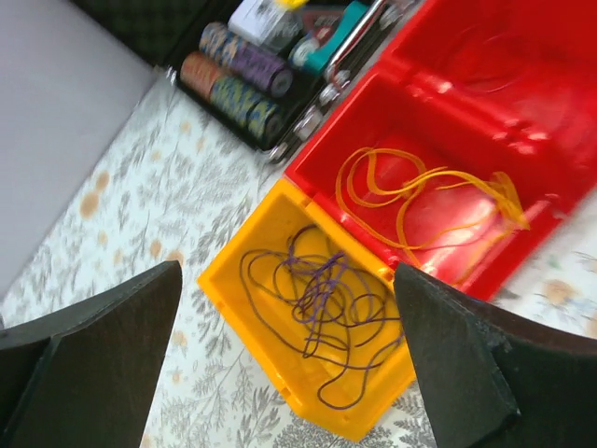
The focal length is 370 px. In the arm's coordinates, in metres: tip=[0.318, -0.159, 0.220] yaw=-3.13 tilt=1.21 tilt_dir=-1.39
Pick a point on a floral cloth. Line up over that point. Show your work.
Floral cloth: pixel (174, 186)
Going straight down, the gripper lands at: (383, 307)
Offset right in the image ~ -0.257 m
Offset up in the image ~ 0.161 m
Image right, in the arm's axes = (cos(yaw), sin(yaw)) = (cos(-3.13), sin(-3.13)) = (-1.000, -0.012)
Image up, in the arm's axes = (-sin(yaw), cos(yaw)) = (0.012, -1.000)
Move = offset right * image right + offset up * image up = -0.257 * (-1.000, -0.012) + 0.161 * (0.012, -1.000) = (0.259, -0.158) m
Target = tip + move = (0.318, -0.159) + (0.259, -0.158) = (0.577, -0.317) m
Length of the move = sqrt(0.259**2 + (-0.158)**2) = 0.303 m
Lined up before moving (within 0.02 m)? 0.303 >= 0.02, so no
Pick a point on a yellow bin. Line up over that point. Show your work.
Yellow bin: pixel (286, 210)
Going straight down, the gripper lands at: (383, 307)
Offset right in the image ~ -0.070 m
Offset up in the image ~ 0.083 m
Image right, in the arm's axes = (cos(yaw), sin(yaw)) = (cos(-3.13), sin(-3.13)) = (-1.000, -0.012)
Image up, in the arm's axes = (-sin(yaw), cos(yaw)) = (0.012, -1.000)
Move = offset right * image right + offset up * image up = -0.070 * (-1.000, -0.012) + 0.083 * (0.012, -1.000) = (0.071, -0.082) m
Target = tip + move = (0.318, -0.159) + (0.071, -0.082) = (0.389, -0.241) m
Length of the move = sqrt(0.071**2 + (-0.082)**2) = 0.108 m
Lined up before moving (within 0.02 m)? 0.108 >= 0.02, so no
